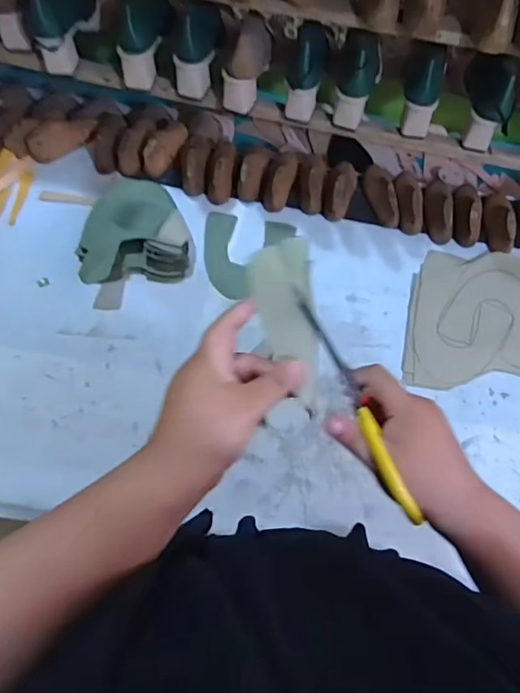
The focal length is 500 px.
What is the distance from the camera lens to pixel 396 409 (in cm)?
38.4

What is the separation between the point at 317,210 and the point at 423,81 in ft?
0.874

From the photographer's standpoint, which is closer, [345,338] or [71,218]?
[345,338]

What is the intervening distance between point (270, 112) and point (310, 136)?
1.128 ft

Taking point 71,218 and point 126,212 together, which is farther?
point 71,218

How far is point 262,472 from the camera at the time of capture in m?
0.715

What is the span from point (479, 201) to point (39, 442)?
2.738 ft

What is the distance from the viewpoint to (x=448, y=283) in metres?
0.823

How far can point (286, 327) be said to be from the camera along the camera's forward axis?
0.385 m

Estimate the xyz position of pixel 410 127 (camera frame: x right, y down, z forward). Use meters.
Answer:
(0.261, -0.377, 0.819)

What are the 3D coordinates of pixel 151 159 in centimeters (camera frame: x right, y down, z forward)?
(-19.0, -34.0, 91.6)

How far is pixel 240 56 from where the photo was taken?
77.9 centimetres

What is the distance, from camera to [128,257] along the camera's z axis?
84.2cm

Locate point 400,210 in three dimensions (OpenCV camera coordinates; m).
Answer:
(0.256, -0.244, 0.863)

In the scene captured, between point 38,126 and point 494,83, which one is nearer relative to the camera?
point 494,83

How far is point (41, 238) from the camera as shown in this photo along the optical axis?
90.2 cm

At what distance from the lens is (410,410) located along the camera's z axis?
38.2 centimetres

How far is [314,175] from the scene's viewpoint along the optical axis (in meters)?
0.892

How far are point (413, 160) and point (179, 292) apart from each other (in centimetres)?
67.1

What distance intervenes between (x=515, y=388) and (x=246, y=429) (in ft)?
1.856

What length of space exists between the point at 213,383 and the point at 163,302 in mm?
494

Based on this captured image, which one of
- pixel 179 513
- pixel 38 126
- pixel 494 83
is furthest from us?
pixel 38 126

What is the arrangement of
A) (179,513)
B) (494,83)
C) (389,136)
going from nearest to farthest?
1. (179,513)
2. (494,83)
3. (389,136)
